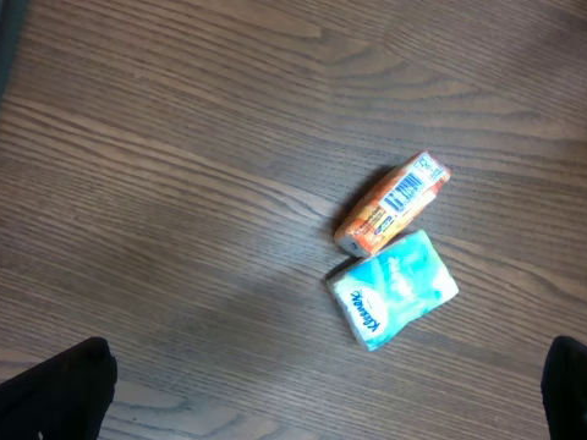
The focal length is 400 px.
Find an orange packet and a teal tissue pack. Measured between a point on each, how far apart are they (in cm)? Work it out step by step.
Orange packet: pixel (391, 205), depth ≈ 24.5 cm
Teal tissue pack: pixel (396, 285), depth ≈ 26.3 cm
Difference in the image plane ≈ 5.2 cm
Depth difference = 26.3 − 24.5 = 1.8 cm
Straight-line distance = √(difference in the image plane² + depth difference²) = √(5.2² + 1.8²) = 5.5 cm
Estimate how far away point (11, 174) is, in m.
0.266
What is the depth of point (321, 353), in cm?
28.3
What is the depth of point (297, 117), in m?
0.293
